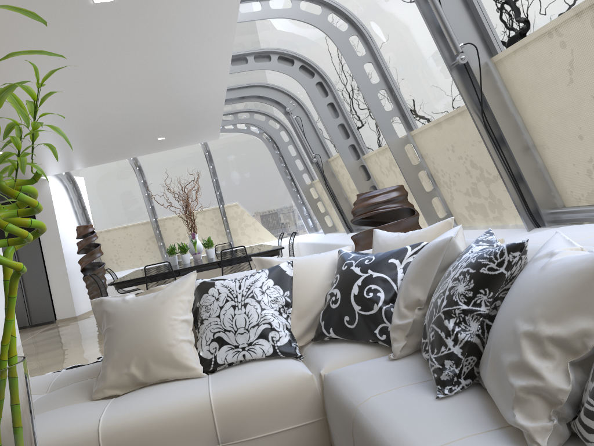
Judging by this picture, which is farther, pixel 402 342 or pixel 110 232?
pixel 110 232

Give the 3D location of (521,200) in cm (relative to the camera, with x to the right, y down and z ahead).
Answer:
(156, -16, 358)

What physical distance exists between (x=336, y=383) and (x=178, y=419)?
668 millimetres

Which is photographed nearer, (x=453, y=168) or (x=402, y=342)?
(x=402, y=342)

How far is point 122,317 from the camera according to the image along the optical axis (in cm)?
255

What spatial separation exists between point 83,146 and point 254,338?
6713 millimetres

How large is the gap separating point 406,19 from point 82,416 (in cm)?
372

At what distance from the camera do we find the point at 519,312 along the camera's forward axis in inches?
53.7

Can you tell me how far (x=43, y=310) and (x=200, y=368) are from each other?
940 centimetres

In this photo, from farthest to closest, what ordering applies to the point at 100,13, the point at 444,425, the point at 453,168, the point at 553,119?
1. the point at 453,168
2. the point at 100,13
3. the point at 553,119
4. the point at 444,425

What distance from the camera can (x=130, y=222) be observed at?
458 inches

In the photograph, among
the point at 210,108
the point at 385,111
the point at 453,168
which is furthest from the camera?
the point at 210,108

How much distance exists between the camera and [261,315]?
2529 mm

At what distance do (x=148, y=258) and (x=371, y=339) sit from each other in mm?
10157

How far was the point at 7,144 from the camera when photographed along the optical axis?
3.51ft

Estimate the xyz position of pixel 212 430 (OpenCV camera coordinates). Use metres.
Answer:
(-0.35, 0.86, 2.13)

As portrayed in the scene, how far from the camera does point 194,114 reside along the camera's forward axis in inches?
296

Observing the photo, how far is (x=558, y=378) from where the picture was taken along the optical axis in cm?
121

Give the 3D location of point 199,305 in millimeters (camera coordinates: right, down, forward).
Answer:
(-511, 429, 2689)

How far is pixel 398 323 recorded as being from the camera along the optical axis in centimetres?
211

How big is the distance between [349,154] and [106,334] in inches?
179

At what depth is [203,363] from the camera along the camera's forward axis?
8.29 ft

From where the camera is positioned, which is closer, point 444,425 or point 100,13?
point 444,425
